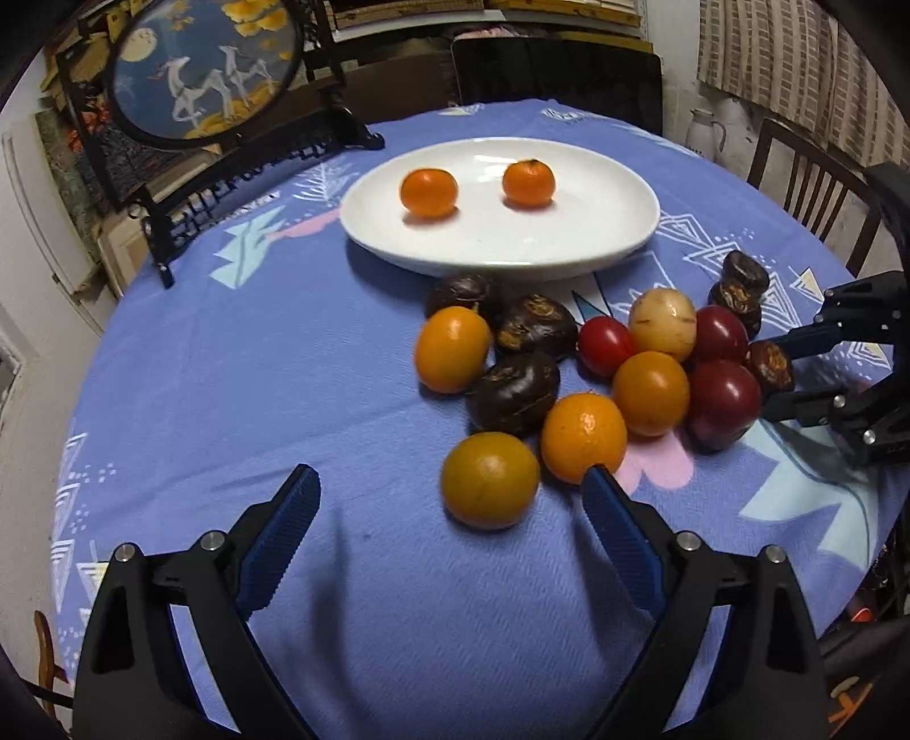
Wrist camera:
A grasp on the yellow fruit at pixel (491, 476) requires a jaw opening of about 3.4 cm.
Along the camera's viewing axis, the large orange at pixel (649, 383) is 12.5 cm out.
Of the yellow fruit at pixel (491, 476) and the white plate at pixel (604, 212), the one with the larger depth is the white plate.
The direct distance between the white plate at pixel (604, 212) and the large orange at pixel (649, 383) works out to 19.3 cm.
